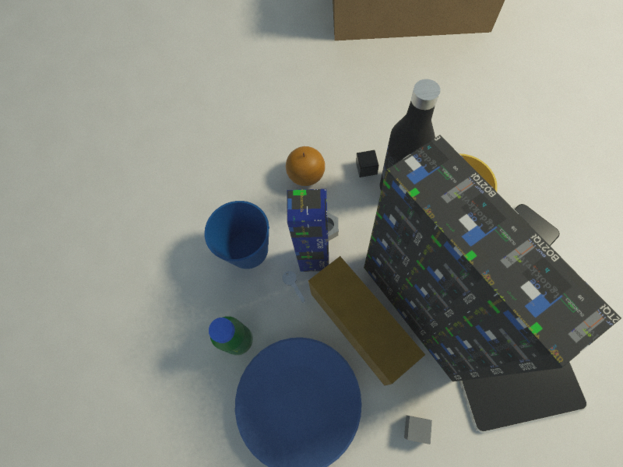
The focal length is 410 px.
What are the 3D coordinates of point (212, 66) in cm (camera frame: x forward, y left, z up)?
(79.9, 19.0, 32.2)

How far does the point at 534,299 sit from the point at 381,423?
0.327 meters

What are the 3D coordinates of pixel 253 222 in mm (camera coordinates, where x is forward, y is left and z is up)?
(638, 89, 16)

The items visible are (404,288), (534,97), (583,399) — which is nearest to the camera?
(404,288)

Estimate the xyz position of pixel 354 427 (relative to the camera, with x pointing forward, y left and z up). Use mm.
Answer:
(535, -56, -251)

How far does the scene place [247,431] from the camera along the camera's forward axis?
0.543m

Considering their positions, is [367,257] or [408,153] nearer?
[408,153]

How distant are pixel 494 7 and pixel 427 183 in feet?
1.900

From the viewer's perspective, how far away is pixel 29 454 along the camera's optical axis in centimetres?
56.5

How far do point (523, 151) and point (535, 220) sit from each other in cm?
13.1

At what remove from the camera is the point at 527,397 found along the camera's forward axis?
1.809ft

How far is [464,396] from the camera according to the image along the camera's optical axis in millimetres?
560

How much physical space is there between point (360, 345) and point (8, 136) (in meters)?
0.738

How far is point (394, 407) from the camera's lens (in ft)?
1.847

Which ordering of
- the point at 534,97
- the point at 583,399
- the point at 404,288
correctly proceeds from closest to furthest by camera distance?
the point at 404,288 → the point at 583,399 → the point at 534,97

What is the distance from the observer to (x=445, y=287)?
1.302 ft

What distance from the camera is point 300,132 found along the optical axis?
0.733m

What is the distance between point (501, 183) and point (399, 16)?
35.8 cm

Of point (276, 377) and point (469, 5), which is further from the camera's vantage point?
point (469, 5)

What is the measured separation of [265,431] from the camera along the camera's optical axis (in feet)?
1.812

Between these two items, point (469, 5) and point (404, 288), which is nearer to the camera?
point (404, 288)

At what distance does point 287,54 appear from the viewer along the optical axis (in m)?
0.800

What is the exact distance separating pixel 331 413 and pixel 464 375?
18.3cm
